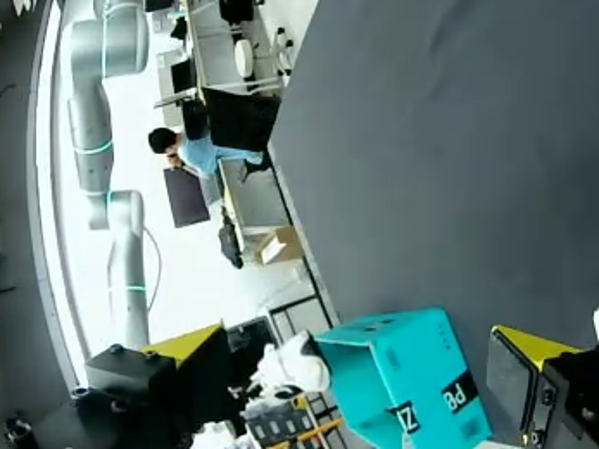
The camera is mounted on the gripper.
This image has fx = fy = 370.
[INFO] measured depth of the spot at (387,221) (cm): 69.2
[INFO] measured depth of the spot at (451,120) (cm): 45.1
[INFO] measured depth of the spot at (444,147) (cm): 48.3
